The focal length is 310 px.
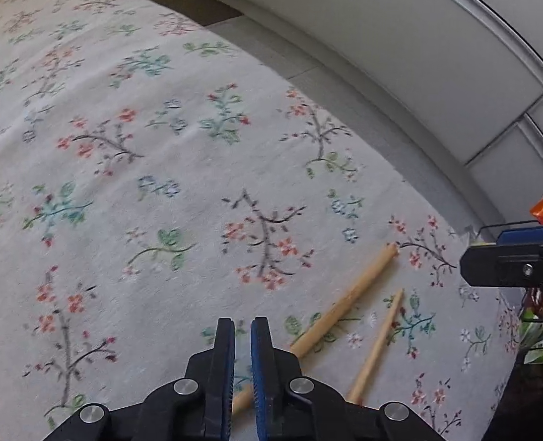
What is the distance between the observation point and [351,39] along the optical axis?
24.24 inches

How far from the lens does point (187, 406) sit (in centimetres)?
6.6

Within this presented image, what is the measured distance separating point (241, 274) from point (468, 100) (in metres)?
0.613

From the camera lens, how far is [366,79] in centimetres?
68.5

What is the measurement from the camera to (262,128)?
19.2 cm

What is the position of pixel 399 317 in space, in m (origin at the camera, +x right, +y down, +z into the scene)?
(0.077, 0.055, 0.164)

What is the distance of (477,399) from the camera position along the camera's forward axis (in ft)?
0.503

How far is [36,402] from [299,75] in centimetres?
79.7

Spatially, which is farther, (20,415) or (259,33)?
(259,33)

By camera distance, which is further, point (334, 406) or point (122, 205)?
point (122, 205)

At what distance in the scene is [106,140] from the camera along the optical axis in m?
0.163

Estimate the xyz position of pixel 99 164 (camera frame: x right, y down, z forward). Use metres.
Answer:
(-0.099, -0.034, 0.156)

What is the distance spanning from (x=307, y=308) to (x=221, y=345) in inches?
2.77

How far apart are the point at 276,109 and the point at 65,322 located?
183 mm

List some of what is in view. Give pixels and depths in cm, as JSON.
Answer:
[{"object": "thin chopstick", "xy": [381, 342], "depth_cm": 15.2}, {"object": "thick chopstick", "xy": [347, 297], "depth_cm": 15.6}, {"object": "bench", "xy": [143, 148], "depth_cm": 16.7}]

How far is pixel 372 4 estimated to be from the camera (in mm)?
507

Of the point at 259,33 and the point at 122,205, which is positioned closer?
the point at 122,205

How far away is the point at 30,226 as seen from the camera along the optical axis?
132 mm
